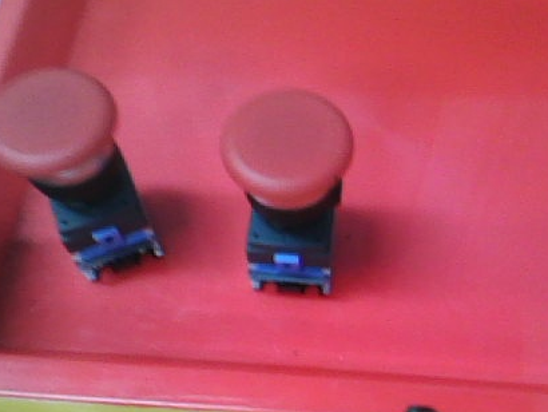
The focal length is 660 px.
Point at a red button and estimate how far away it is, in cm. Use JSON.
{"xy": [286, 145], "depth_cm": 18.8}
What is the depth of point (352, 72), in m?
0.296
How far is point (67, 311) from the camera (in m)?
0.246
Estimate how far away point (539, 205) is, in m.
0.266
